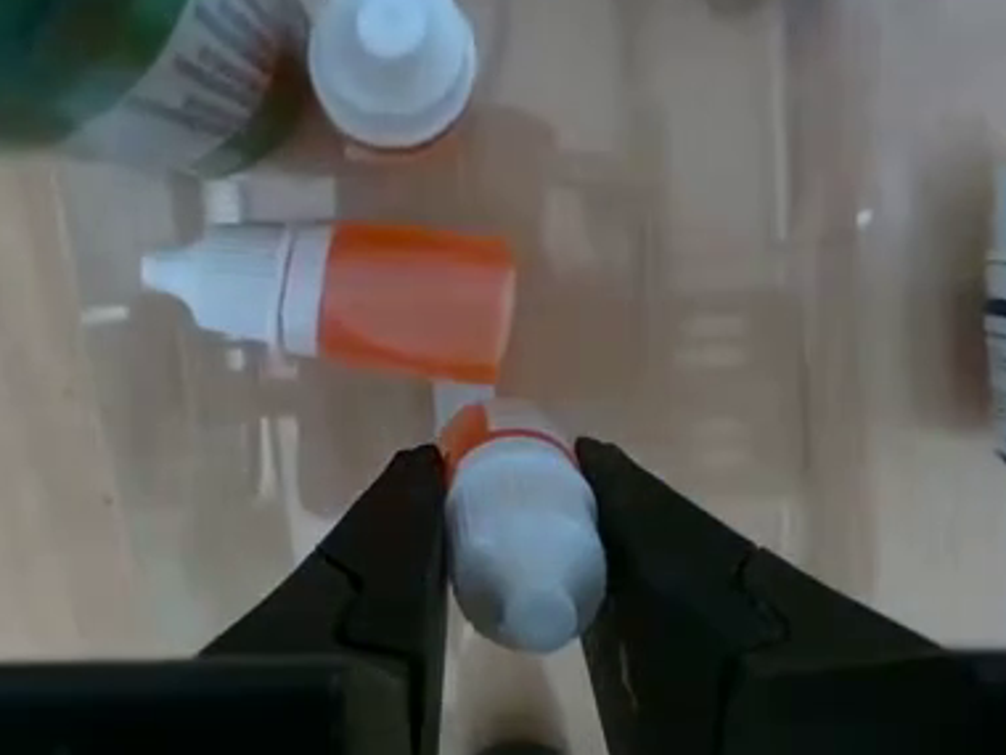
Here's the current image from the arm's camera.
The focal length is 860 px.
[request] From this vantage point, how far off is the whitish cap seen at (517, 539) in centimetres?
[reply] It's roughly 7.5 cm from the lens.
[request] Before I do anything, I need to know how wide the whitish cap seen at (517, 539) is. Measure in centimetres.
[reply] Around 1.3 cm across.
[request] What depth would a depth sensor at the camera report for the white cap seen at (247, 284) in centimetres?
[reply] Roughly 11.3 cm from the viewpoint.
